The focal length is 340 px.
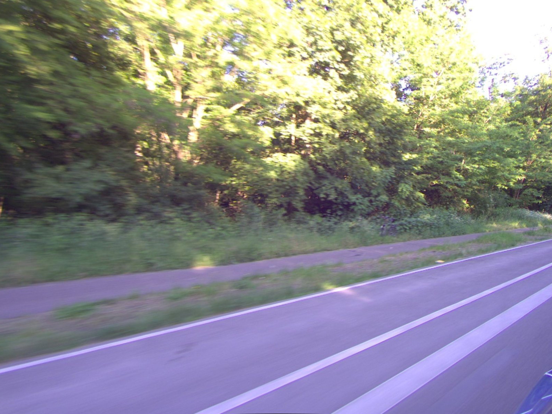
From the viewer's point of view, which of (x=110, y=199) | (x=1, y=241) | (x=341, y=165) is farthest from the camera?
(x=341, y=165)

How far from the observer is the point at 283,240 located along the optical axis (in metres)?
11.4

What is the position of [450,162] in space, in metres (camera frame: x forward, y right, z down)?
(21.25, 10.92, -2.67)

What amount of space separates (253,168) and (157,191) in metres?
4.72

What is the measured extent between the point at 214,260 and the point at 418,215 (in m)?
13.0

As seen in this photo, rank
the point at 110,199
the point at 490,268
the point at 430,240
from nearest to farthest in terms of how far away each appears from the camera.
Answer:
1. the point at 490,268
2. the point at 110,199
3. the point at 430,240

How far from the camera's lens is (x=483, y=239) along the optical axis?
15.2 metres

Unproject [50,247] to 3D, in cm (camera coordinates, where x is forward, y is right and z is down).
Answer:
(768, -500, 87)

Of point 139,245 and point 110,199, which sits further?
point 110,199

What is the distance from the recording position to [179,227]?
10316 millimetres

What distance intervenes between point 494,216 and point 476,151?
22.3 feet

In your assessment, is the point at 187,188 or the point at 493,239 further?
the point at 493,239

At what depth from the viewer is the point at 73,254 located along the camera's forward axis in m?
7.65

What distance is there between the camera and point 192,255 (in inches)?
348

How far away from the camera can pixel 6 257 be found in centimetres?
708

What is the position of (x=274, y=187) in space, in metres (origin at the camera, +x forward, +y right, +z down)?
(14.12, -0.07, -0.78)

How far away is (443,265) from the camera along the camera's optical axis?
866 centimetres

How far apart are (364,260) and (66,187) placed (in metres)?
7.99

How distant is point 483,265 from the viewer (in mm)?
8867

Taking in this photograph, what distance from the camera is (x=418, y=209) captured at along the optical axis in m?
18.7

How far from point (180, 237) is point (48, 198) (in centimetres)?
352

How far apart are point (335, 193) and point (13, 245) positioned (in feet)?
35.5
